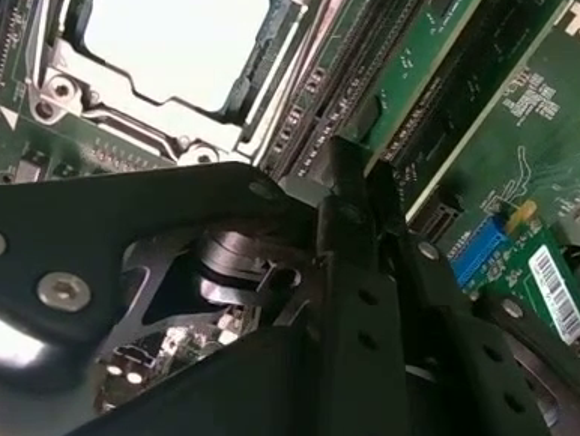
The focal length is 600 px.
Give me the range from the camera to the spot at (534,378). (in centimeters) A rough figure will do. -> 11 centimeters
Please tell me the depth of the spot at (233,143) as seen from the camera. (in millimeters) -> 179 millimeters
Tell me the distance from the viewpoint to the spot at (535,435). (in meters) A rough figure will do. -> 0.08 meters
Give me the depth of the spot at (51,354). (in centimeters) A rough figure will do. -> 7 centimeters
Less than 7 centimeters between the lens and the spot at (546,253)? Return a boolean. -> false
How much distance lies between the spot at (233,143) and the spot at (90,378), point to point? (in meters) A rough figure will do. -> 0.11 meters
